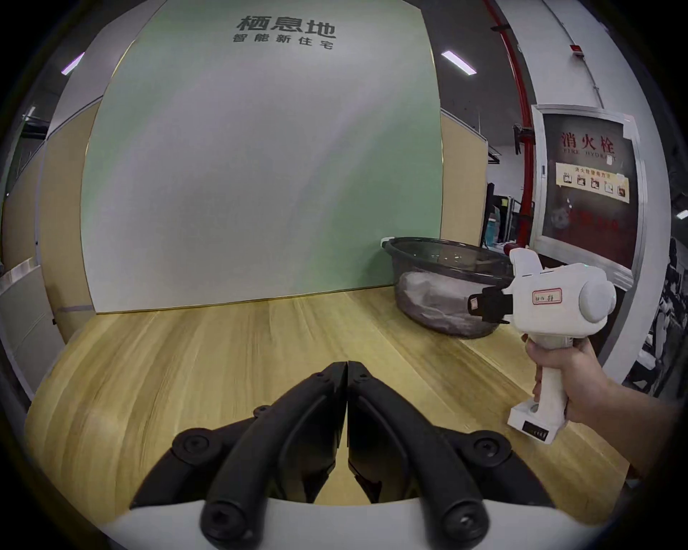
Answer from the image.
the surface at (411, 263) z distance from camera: 382 mm.
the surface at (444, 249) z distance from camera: 612 mm.
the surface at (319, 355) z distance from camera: 317 mm.
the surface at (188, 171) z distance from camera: 330 mm.
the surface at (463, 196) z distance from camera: 715 mm.
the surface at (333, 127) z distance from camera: 430 mm.
